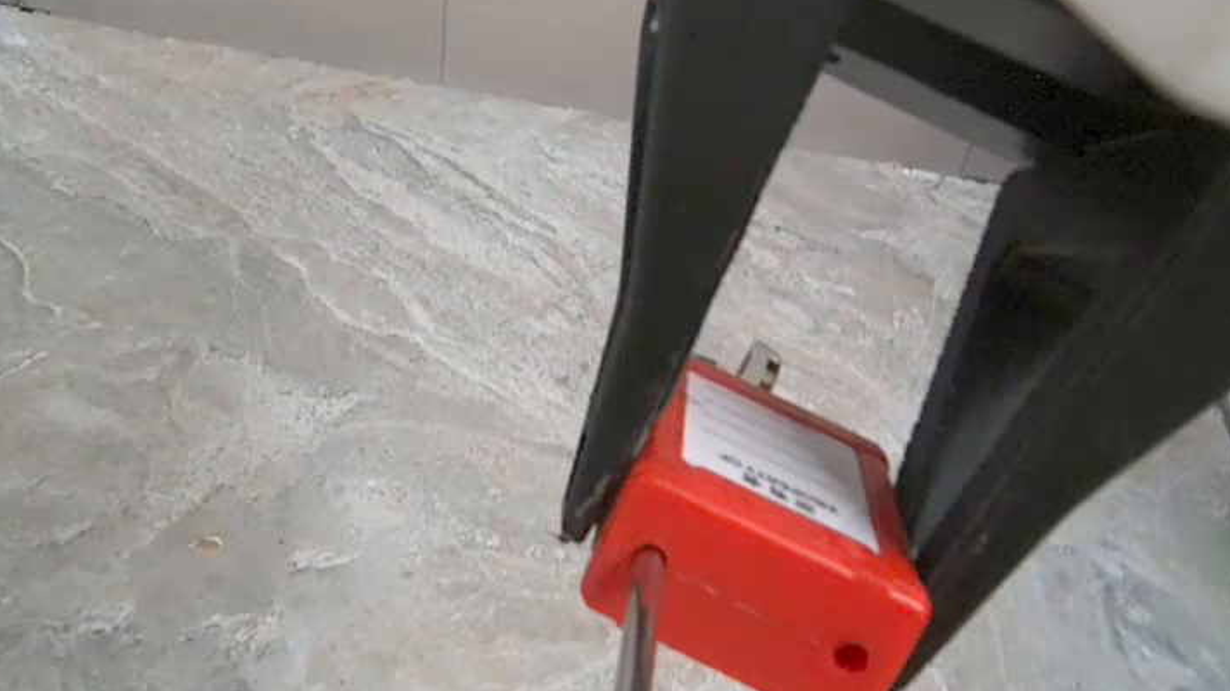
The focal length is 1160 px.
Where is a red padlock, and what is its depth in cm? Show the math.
Position in the image: (755, 496)
Endpoints: (630, 474), (925, 624)
Size in the image = √((925 - 630)² + (624 - 474)²) = 331 px
Real size ≈ 3.9 cm
Distance from the camera = focal length × real size / size in the image = 1160 × 3.9 / 331 = 13.7 cm
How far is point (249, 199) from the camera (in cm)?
59.2
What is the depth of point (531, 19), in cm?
73.6
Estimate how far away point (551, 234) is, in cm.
58.7
